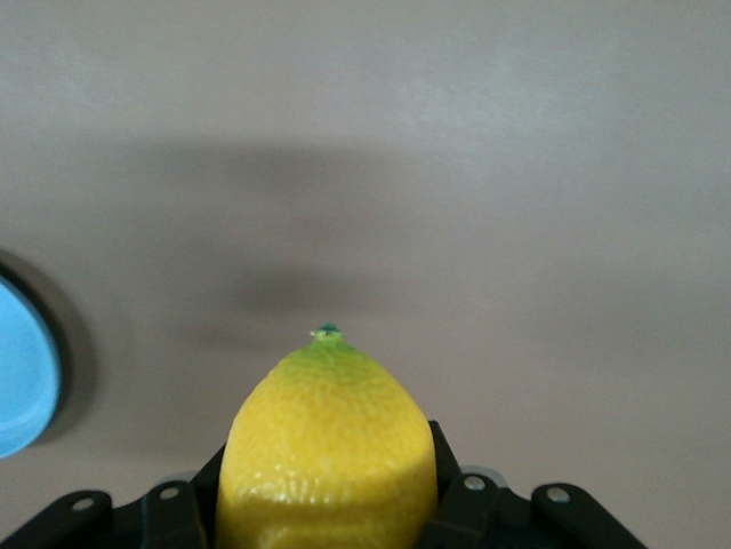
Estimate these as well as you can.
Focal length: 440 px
Is the distance from the camera to the lemon at pixel column 328, row 453 smaller than the distance from the camera to the surface at column 464, row 247? (yes/no)
yes
Is the distance from the camera to the surface at column 636, row 37 smaller than the distance from the camera to the surface at column 3, row 345? (yes/no)
yes
What's the camera's distance to the surface at column 648, row 318? Spell it out.
thirty-five centimetres
What's the spatial distance between the surface at column 636, row 37 and the lemon at pixel column 328, row 453? Spell it out.
thirty-four centimetres
how far is the surface at column 340, row 325 from the surface at column 648, row 318 in real life
Spell it out.
twenty-five centimetres
